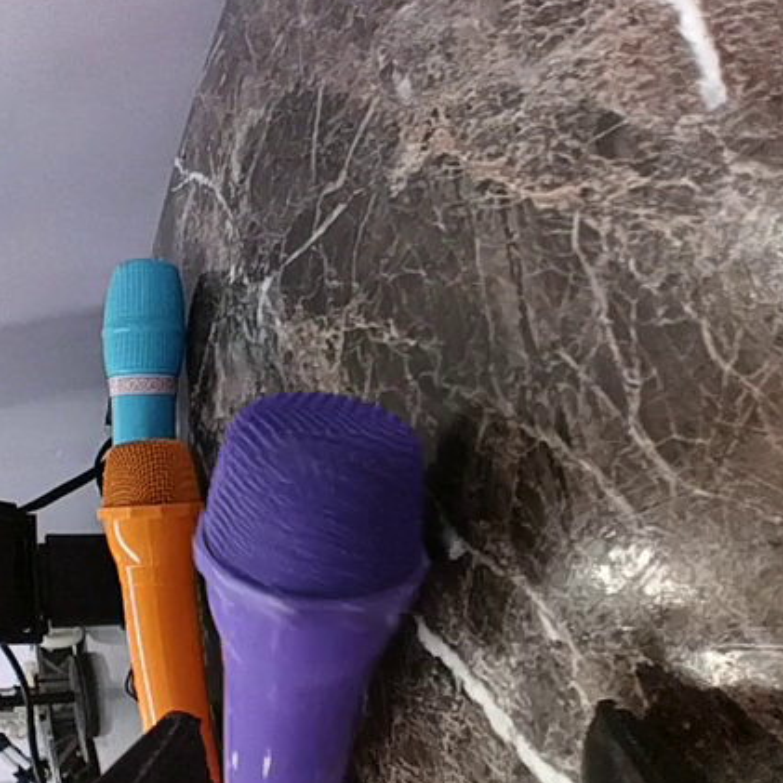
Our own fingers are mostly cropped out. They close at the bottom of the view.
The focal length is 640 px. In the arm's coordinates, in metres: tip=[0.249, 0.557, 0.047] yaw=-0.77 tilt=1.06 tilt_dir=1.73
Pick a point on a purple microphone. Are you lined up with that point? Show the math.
Purple microphone: at (311, 557)
Where the gripper would land if it went straight down: (541, 704)
Gap right in the image ~ -0.023 m
Gap up in the image ~ 0.029 m
Image right, in the arm's axes = (cos(yaw), sin(yaw)) = (cos(-0.77), sin(-0.77)) = (0.718, -0.696)
Image up, in the arm's axes = (-sin(yaw), cos(yaw)) = (0.696, 0.718)
Move = gap right * image right + gap up * image up = -0.023 * (0.718, -0.696) + 0.029 * (0.696, 0.718) = (0.004, 0.037) m
New position = tip + move = (0.249, 0.557) + (0.004, 0.037) = (0.253, 0.594) m
Distance to move = sqrt(0.004**2 + 0.037**2) = 0.037 m
Lined up (within 0.02 m)? 0.037 >= 0.02, so no
